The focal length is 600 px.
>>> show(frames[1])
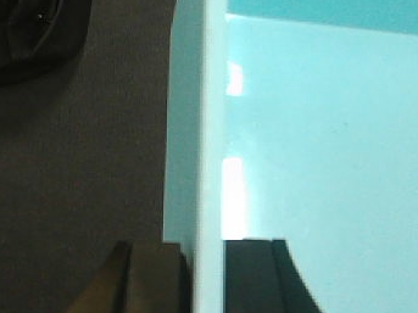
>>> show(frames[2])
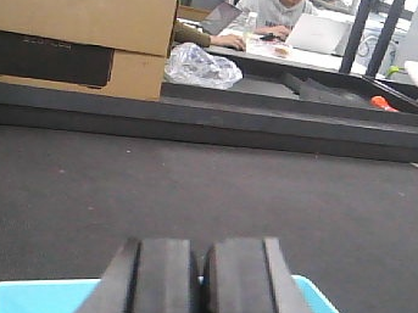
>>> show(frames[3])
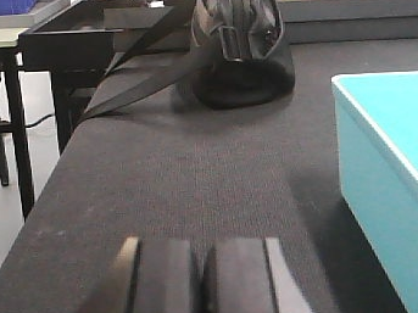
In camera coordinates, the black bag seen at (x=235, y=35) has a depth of 75 cm.
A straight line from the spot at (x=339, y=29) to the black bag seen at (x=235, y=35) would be 39 cm long.
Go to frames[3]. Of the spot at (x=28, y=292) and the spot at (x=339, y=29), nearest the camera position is the spot at (x=28, y=292).
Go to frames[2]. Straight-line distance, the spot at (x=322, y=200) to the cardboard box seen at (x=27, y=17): 58 cm.
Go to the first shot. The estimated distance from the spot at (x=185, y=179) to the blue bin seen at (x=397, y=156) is 12 cm.
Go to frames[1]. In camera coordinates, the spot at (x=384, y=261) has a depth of 22 cm.
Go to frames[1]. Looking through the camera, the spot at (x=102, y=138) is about 59 cm away.
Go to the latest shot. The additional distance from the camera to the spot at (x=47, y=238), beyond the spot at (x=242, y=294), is 40 cm.
